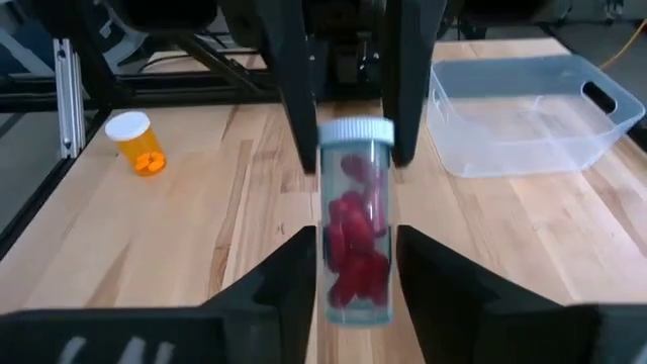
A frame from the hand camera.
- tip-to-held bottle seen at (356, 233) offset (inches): left 0.1; up 0.3; back 0.5
